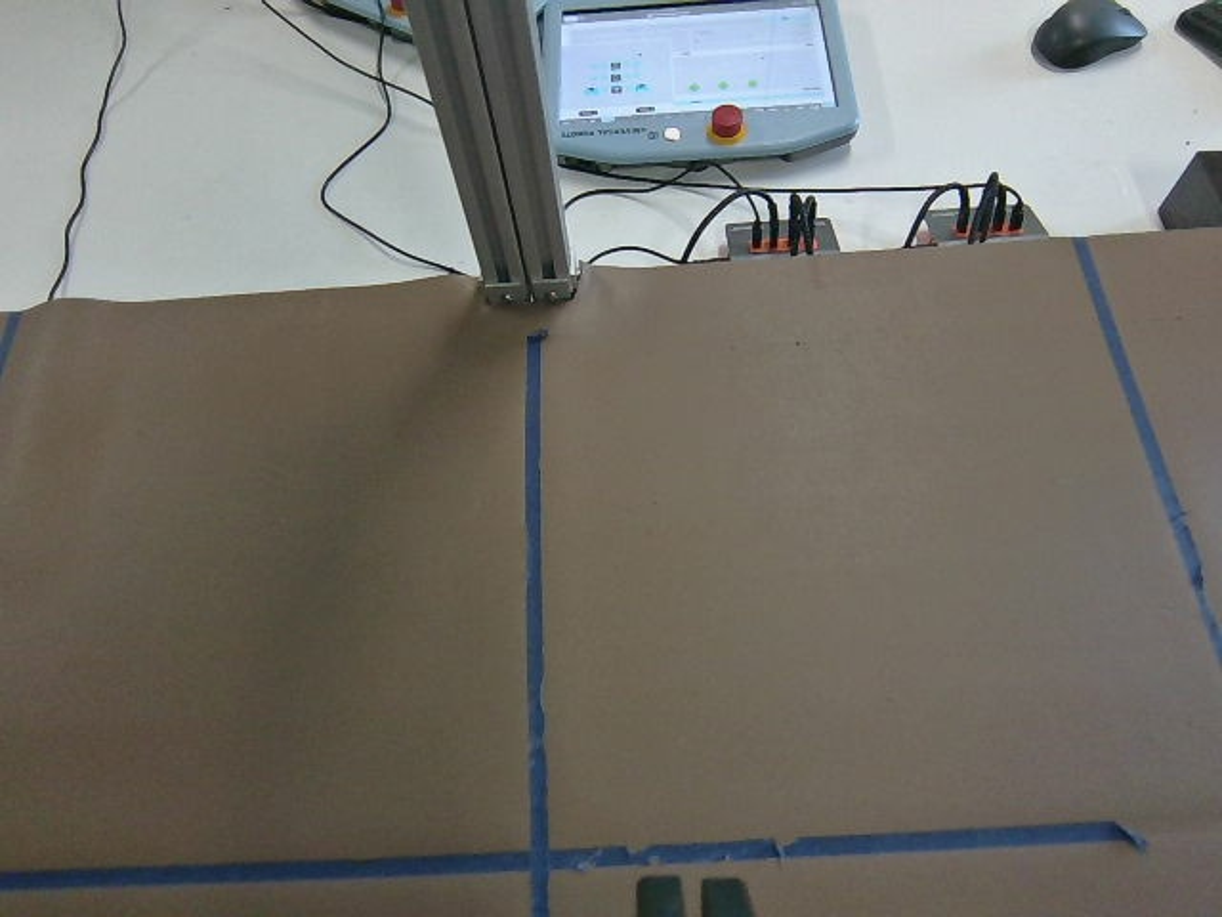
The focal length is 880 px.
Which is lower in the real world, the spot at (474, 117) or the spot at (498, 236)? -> The spot at (498, 236)
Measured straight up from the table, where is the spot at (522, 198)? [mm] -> Roughly 107 mm
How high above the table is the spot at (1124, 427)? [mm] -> Roughly 0 mm
